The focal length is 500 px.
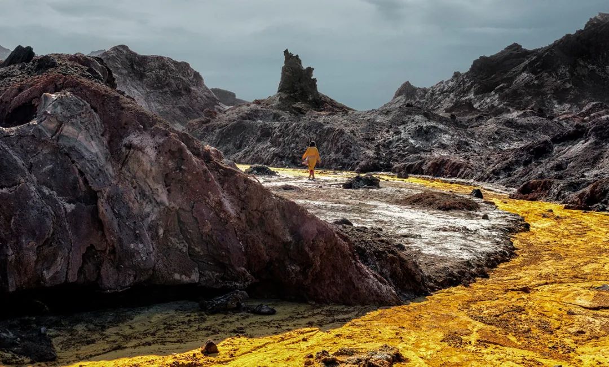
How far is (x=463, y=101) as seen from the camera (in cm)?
5544

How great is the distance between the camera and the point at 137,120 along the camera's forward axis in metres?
5.57

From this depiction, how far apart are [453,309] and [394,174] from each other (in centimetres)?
1928

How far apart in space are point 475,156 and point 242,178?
21679 mm

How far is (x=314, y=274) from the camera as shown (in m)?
5.59

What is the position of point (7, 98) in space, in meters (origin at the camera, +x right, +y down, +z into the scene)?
(-3.49, -1.00, 5.85)

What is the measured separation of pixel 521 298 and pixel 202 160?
397cm

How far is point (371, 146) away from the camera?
2994 centimetres

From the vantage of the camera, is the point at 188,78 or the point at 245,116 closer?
the point at 245,116

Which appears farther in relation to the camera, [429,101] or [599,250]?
[429,101]

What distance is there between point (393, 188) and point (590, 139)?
814 centimetres

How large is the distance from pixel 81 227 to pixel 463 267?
4.89m

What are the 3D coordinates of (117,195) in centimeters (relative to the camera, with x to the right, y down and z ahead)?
(-184, 11, 489)

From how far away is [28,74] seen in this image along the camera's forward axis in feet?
22.4

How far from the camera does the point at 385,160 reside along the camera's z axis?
27.9 metres

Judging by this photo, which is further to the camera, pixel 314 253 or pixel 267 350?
pixel 314 253

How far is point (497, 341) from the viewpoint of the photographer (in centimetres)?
440

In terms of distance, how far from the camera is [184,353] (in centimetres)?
390

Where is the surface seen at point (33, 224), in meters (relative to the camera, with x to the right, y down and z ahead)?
(-2.33, 0.36, 4.27)

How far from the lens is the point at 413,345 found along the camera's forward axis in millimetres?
4219

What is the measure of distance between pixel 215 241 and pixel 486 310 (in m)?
2.97

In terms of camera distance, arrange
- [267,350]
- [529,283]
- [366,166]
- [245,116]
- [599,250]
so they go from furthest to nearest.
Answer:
1. [245,116]
2. [366,166]
3. [599,250]
4. [529,283]
5. [267,350]

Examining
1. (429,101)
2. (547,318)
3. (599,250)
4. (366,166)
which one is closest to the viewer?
(547,318)
